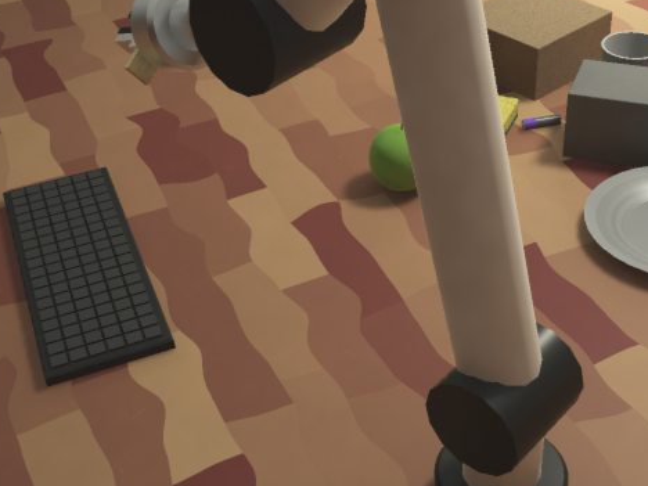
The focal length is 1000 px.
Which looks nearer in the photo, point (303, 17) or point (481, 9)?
point (481, 9)

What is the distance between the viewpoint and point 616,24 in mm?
1531

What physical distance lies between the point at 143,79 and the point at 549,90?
721 mm

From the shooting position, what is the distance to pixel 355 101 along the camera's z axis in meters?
1.400

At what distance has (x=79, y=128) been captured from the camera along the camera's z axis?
4.585ft

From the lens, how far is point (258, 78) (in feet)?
2.247

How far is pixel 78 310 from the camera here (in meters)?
1.060

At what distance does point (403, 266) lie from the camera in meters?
1.102

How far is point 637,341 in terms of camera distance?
980 mm

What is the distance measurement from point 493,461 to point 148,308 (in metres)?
0.448

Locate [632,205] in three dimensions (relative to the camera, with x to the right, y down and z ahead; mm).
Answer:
(356, -43, 1151)

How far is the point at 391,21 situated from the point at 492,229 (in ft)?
0.507

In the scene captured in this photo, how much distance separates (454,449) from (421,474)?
109 millimetres

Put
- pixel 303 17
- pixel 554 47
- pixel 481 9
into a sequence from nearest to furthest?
pixel 481 9 → pixel 303 17 → pixel 554 47

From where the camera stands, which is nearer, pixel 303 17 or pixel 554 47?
pixel 303 17

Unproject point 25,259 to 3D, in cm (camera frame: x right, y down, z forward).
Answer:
(-33.6, 1.9, 114.1)

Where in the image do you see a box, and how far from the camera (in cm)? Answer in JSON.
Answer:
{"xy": [542, 38], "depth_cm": 134.1}

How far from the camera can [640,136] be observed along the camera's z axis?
3.914 ft

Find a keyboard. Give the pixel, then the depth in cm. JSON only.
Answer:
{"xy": [83, 277], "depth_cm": 110.2}
